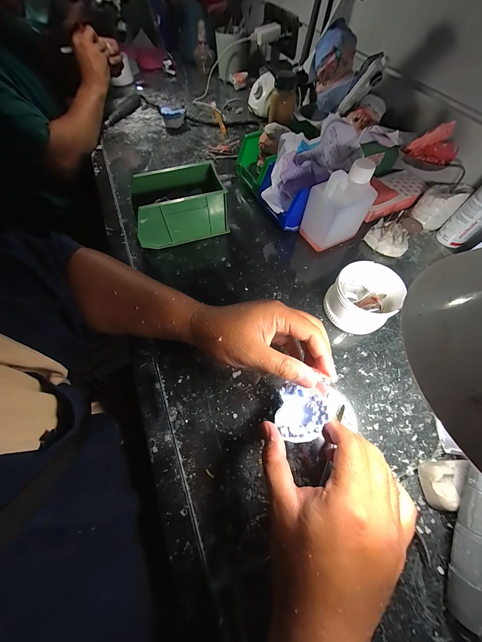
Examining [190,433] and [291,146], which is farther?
[291,146]

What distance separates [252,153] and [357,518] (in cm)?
58.6

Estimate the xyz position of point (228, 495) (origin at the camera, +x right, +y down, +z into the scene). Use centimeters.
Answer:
(-1.4, 20.1, 25.6)

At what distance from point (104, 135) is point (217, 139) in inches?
12.70

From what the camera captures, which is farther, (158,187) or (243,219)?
(243,219)

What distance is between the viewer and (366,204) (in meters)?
0.36

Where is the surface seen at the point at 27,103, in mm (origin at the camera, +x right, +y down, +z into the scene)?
(-485, -496, 507)

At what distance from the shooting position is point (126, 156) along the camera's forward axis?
0.58 metres

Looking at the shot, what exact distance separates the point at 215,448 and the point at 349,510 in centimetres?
16.2

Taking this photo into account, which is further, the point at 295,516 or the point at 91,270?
the point at 91,270

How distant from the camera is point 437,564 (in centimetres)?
22.9

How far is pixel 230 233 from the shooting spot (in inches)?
17.50

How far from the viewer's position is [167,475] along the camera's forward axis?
0.27 metres

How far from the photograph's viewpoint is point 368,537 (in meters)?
0.15

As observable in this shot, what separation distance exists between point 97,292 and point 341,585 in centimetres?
34.8

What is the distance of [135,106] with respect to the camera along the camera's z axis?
69.2cm

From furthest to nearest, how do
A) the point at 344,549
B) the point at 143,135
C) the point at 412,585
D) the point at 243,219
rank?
1. the point at 143,135
2. the point at 243,219
3. the point at 412,585
4. the point at 344,549

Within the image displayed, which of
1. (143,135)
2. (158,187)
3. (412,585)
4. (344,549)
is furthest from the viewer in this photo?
(143,135)

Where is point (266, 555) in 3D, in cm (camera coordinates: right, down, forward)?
(2.6, 23.9, 22.7)

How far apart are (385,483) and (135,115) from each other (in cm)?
100.3

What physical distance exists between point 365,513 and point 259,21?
118.9 cm

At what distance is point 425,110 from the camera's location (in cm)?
41.7

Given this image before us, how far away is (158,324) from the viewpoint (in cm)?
26.7
